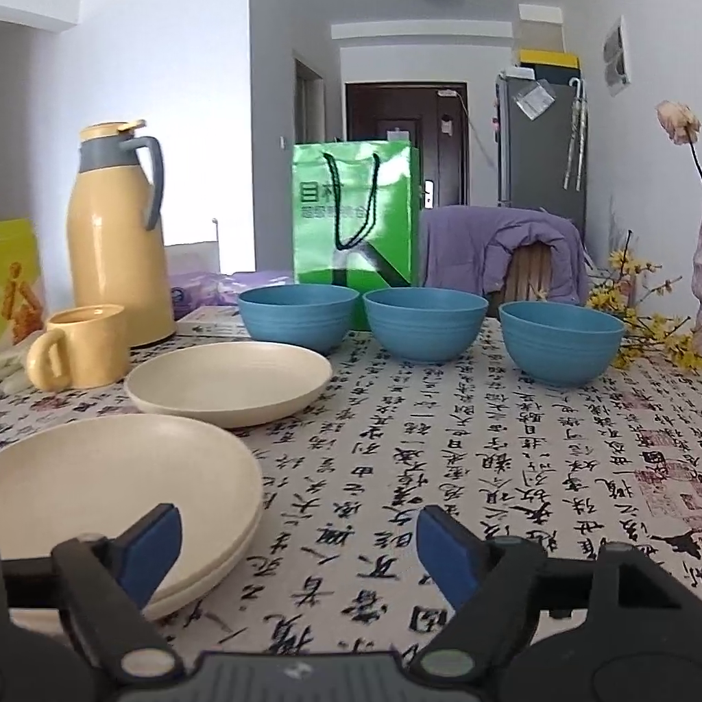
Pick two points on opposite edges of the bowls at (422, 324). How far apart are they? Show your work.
Real span ≈ 12.7 cm
Endpoints: (367, 320), (479, 329)
Span in the image = √((479 - 367)² + (329 - 320)²) = 112 px
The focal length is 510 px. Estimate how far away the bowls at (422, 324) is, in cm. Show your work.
Depth = focal length × real span / span in the image = 510 × 12.7 / 112 = 57.8 cm
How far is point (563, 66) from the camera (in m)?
2.46
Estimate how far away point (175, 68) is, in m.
2.67
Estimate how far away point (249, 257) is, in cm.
301.3
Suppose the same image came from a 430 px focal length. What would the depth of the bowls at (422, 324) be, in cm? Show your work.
Depth = focal length × real span / span in the image = 430 × 12.7 / 112 = 48.8 cm
